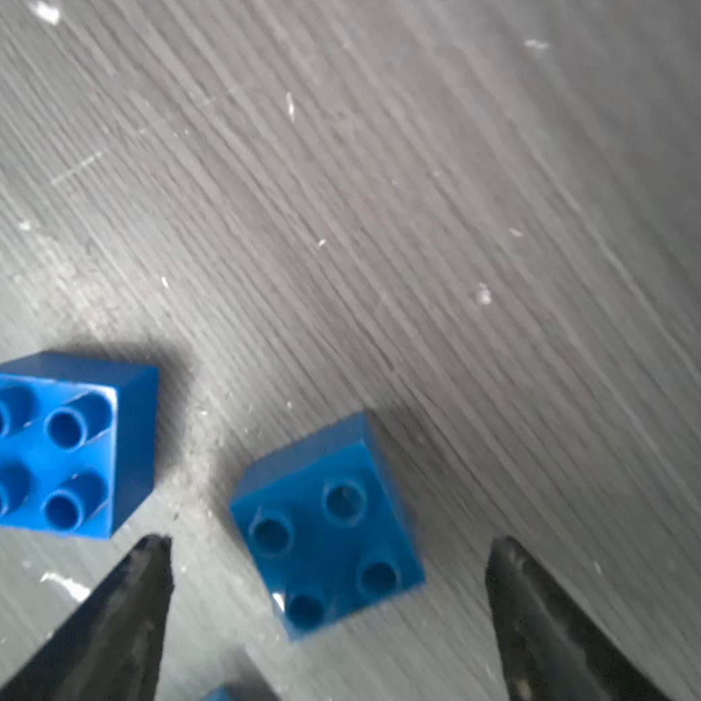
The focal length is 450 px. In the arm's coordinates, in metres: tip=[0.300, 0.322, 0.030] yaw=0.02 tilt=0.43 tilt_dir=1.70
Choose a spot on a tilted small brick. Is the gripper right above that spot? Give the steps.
Tilted small brick: at (329, 524)
Where the gripper would land: (353, 557)
Gap right in the image ≈ -0.005 m
Gap up in the image ≈ 0.009 m
Image right, in the arm's axes = (cos(yaw), sin(yaw)) = (cos(0.02), sin(0.02)) = (1.000, 0.020)
Image up, in the arm's axes = (-sin(yaw), cos(yaw)) = (-0.020, 1.000)
Move = gap right × image right + gap up × image up = -0.005 × (1.000, 0.020) + 0.009 × (-0.020, 1.000) = (-0.005, 0.009) m
New position = tip + move = (0.300, 0.322) + (-0.005, 0.009) = (0.295, 0.331) m
Distance to move = √((-0.005)² + 0.009²) = 0.010 m
Lined up (within 0.02 m)? 0.010 < 0.02, so yes
